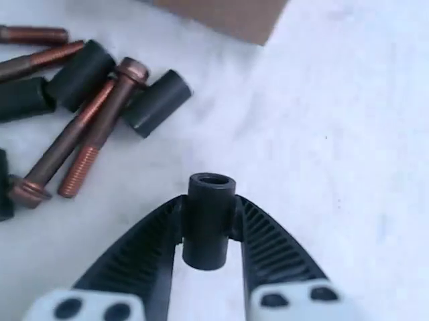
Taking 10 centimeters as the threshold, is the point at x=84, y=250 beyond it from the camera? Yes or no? Yes
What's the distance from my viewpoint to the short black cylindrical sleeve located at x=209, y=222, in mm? 117 millimeters
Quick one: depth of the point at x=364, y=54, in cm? 18.0 centimeters
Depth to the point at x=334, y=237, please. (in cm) 16.2 centimeters
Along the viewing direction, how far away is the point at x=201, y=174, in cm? 12.9 centimeters
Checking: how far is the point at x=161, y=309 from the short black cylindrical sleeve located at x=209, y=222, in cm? 3.8 centimeters
